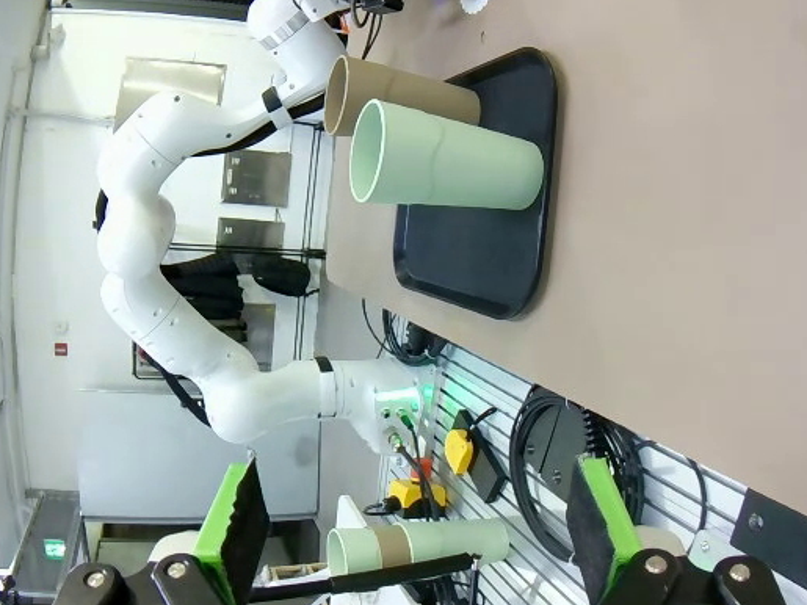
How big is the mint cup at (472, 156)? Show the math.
Actual size ≈ 17.1 cm
Endpoints: (352, 151), (541, 159)
Size in the image = √((541 - 352)² + (159 - 151)²) = 189 px
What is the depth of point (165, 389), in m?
4.223
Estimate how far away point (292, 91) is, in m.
0.776
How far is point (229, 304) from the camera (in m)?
4.016
